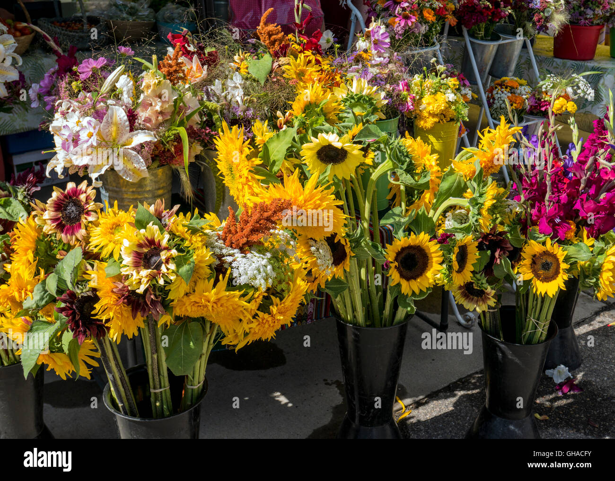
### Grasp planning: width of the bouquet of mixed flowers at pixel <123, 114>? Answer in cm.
41.7 centimeters

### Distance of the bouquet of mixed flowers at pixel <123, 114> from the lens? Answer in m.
2.114 meters

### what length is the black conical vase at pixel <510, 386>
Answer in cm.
36.5 centimeters

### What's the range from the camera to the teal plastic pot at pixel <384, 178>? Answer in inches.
101.3 inches

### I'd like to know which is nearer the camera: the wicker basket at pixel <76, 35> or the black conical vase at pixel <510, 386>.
the black conical vase

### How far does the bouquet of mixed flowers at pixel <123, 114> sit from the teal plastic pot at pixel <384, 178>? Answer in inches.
32.1 inches

